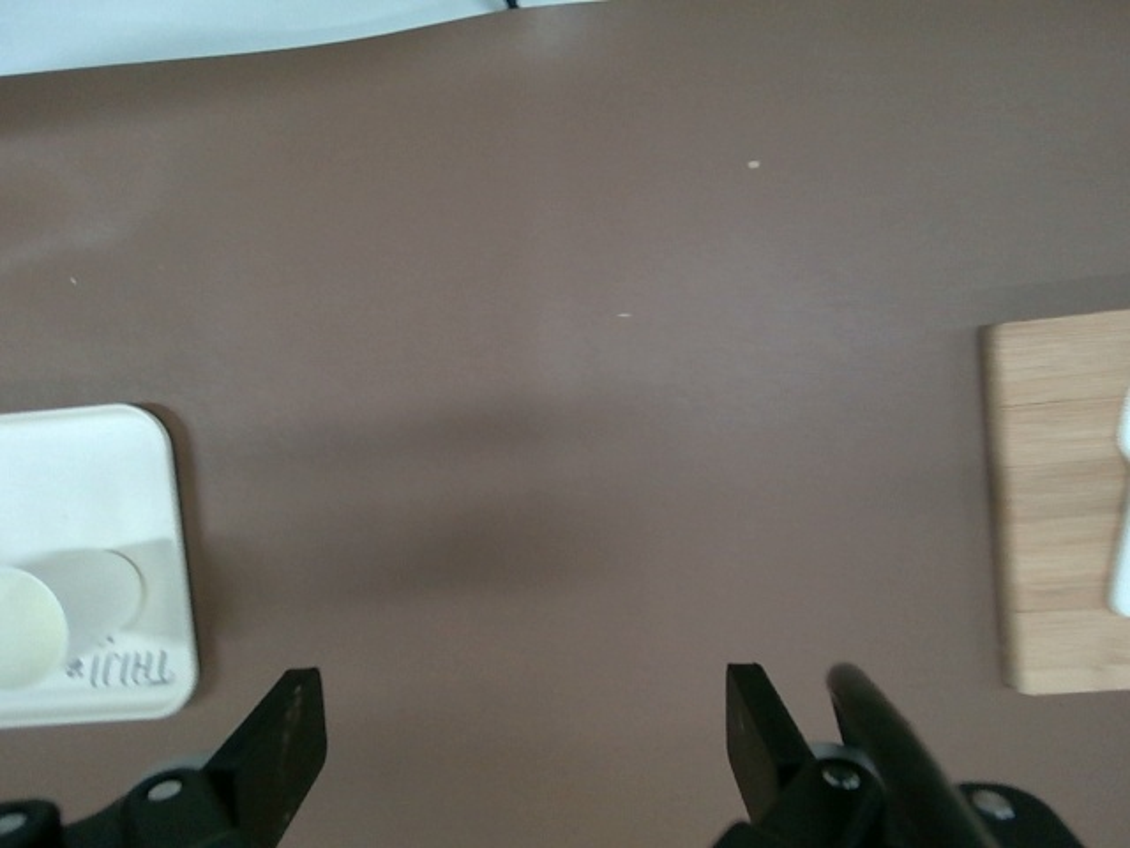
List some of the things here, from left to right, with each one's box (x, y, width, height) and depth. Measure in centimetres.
- white plastic tray: [0, 405, 198, 323], 47.5 cm
- white round object: [0, 567, 69, 122], 39.3 cm
- wooden cutting board: [983, 311, 147, 383], 42.4 cm

